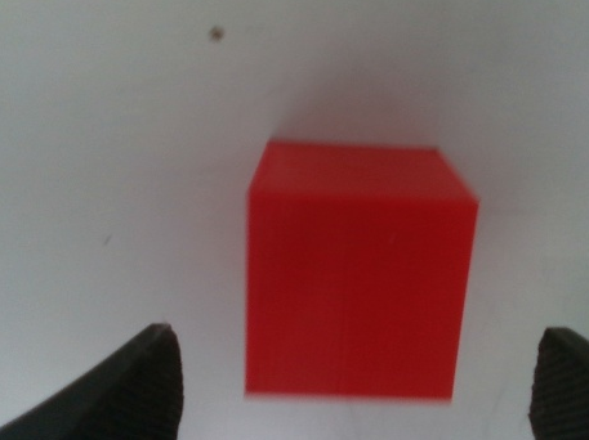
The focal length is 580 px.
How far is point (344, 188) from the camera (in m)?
0.133
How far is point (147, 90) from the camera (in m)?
0.163
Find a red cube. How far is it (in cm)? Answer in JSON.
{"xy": [357, 284], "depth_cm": 13.4}
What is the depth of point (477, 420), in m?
0.202
